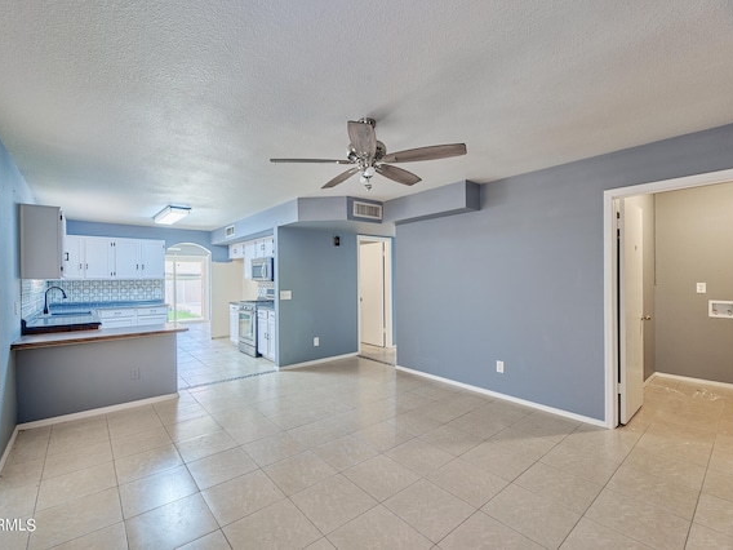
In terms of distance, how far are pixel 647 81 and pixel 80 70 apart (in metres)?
3.09

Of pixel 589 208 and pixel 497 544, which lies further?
pixel 589 208

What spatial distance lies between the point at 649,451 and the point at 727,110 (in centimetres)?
251

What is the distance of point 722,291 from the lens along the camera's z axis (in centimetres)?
428

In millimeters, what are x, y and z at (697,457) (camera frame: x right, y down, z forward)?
(2479, 1370, 2675)

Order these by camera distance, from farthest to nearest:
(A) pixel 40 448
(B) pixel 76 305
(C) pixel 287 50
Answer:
(B) pixel 76 305
(A) pixel 40 448
(C) pixel 287 50

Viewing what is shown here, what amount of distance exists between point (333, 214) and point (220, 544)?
3.62m

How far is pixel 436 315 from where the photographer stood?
15.0 ft

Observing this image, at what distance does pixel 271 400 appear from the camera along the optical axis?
12.7ft

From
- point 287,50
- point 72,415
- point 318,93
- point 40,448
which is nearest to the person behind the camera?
point 287,50

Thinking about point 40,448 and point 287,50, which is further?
point 40,448

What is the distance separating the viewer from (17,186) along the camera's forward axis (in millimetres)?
3268

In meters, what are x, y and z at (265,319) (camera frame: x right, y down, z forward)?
(-1.71, 0.75, 5.75)

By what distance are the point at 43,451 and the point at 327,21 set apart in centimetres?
371

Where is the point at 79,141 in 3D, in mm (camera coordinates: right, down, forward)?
(-2289, -1064, 2683)

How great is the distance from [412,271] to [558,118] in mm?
2758

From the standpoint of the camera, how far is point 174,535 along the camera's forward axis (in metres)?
1.85

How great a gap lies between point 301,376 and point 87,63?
4.04 metres

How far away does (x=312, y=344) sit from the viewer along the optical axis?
557 centimetres

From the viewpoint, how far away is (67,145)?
2.76 metres

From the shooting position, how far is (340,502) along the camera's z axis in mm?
2127

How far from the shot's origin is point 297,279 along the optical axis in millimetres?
5402

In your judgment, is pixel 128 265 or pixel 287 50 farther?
pixel 128 265
